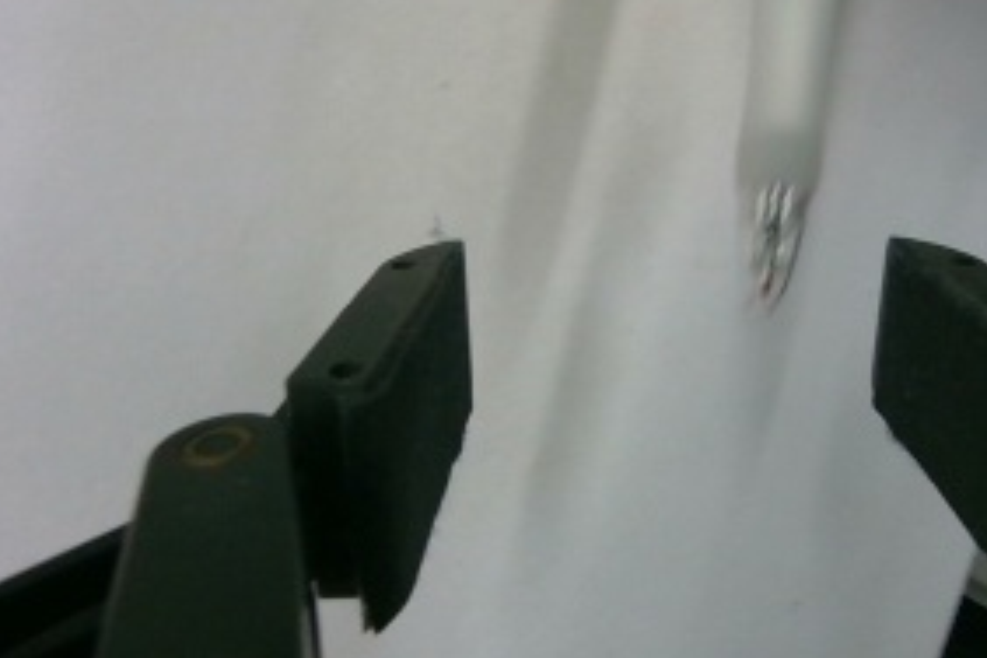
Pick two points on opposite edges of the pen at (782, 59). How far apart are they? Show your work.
True size: about 1.7 cm
Edges: (750, 56), (830, 64)
Size in the image = sqrt((830 - 750)^2 + (64 - 56)^2) = 80 px
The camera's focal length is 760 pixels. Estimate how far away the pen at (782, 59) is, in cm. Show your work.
Distance = focal length * true size / size in the image = 760 * 1.7 / 80 = 16.1 cm
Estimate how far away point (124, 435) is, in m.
0.16
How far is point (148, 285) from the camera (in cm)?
16.2
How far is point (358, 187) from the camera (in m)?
0.16
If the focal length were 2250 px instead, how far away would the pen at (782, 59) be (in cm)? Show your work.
Distance = focal length * true size / size in the image = 2250 * 1.7 / 80 = 47.8 cm
